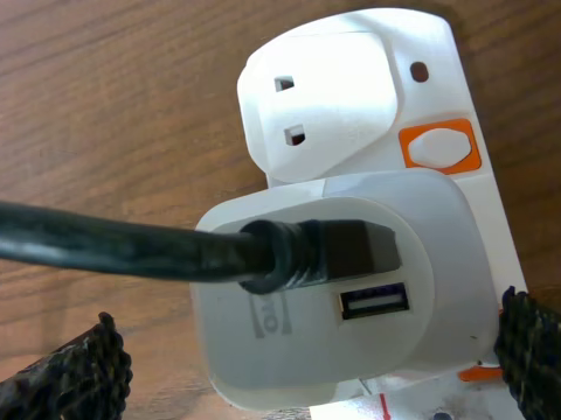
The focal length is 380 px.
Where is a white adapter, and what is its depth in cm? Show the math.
Location: (297, 356)
Opposite edges: (196, 315), (487, 259)
Size in pixels = √((487 − 196)² + (315 − 259)²) = 296 px
Actual size ≈ 6.3 cm
Distance from the camera = focal length × actual size / size in pixels = 380 × 6.3 / 296 = 8.1 cm
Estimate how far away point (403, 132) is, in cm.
10.6
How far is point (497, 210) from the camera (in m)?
0.103
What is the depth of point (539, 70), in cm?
12.3
